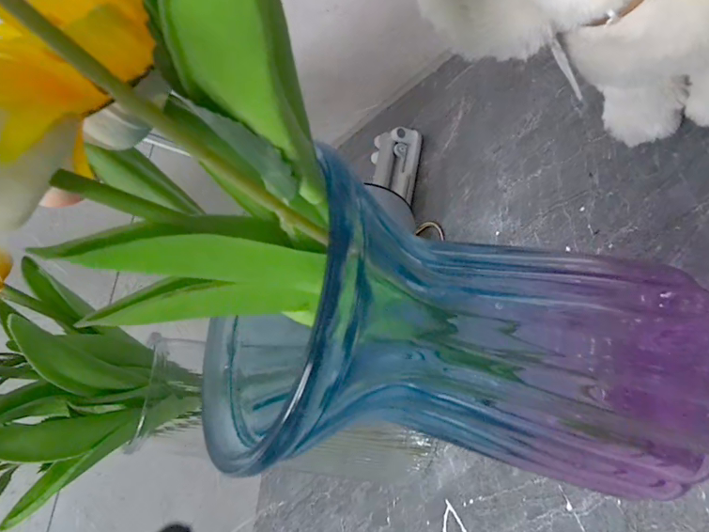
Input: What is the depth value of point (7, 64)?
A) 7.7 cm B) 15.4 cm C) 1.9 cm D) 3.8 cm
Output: B
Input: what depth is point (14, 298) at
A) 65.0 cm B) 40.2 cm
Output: B
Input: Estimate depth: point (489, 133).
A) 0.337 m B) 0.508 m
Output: B
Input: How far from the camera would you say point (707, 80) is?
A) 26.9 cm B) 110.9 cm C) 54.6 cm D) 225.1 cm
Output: A
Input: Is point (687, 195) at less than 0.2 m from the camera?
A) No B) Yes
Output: A
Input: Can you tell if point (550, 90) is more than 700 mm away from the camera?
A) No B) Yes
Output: A
